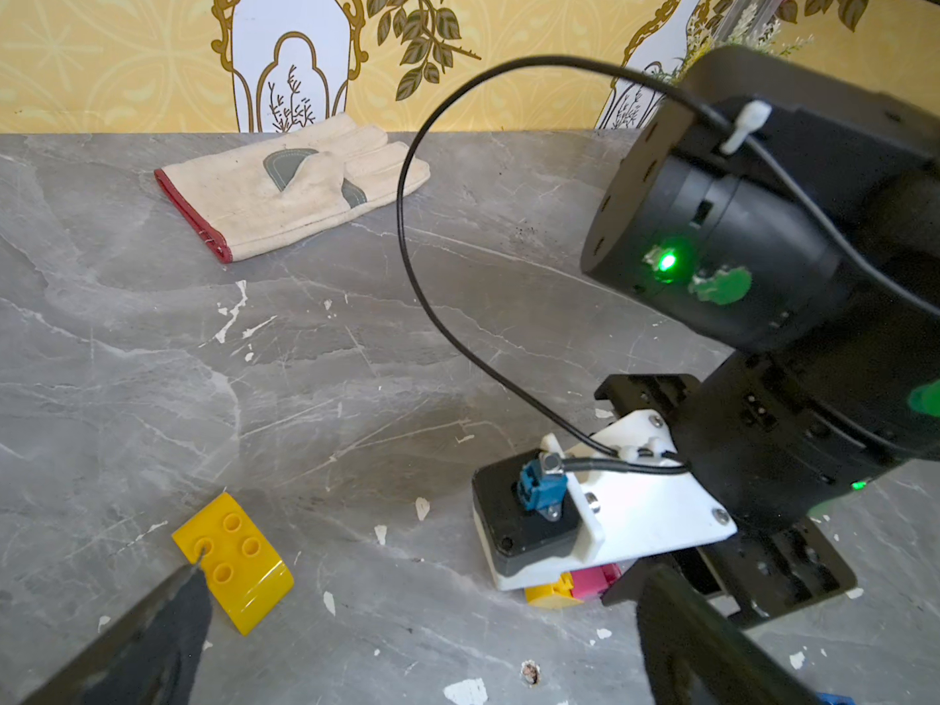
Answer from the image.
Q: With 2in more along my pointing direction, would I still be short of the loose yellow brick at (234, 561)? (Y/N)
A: Y
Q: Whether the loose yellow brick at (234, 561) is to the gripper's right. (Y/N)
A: N
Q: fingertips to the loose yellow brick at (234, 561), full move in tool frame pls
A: 3.6in to the left, 4.2in down and 3.5in forward
